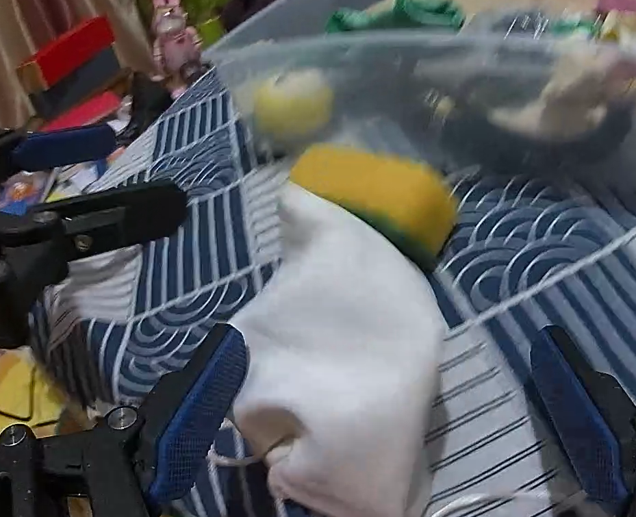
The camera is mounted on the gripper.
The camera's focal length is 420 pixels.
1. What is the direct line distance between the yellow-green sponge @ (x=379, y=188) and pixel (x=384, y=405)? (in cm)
Roughly 7.7cm.
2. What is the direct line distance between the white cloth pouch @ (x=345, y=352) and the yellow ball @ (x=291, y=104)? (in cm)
Roughly 13.9cm.
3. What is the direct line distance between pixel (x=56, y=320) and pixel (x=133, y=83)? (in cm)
Roughly 68.9cm.
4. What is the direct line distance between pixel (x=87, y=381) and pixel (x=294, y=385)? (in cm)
Roughly 13.2cm.
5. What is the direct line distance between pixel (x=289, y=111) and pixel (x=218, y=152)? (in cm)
Roughly 8.6cm.
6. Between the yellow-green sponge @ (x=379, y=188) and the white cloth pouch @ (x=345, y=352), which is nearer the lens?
Closer: the white cloth pouch
